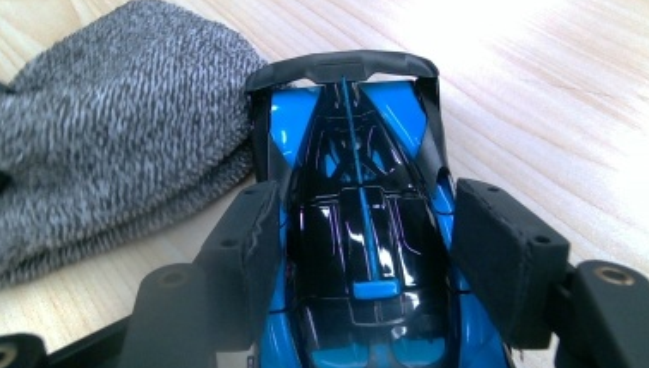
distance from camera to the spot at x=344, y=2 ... 21.0 centimeters
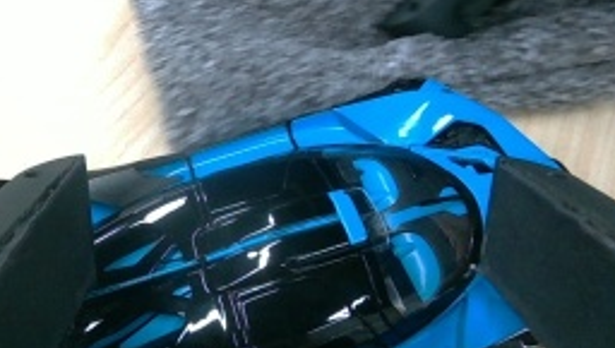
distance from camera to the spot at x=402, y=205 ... 11.4 centimeters
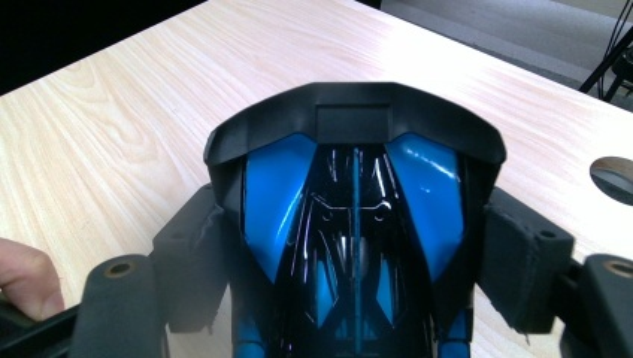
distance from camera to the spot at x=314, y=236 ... 7.8 centimeters
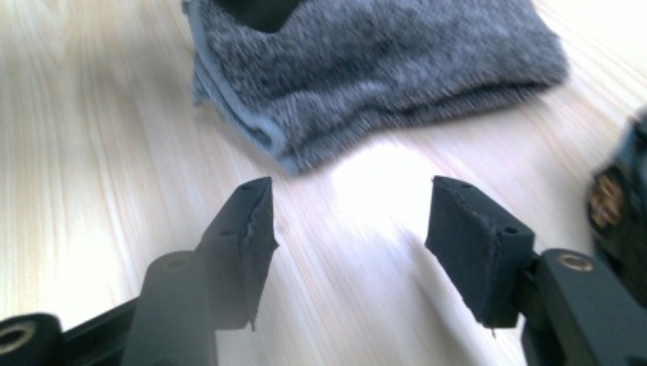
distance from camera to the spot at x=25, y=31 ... 23.2 centimeters
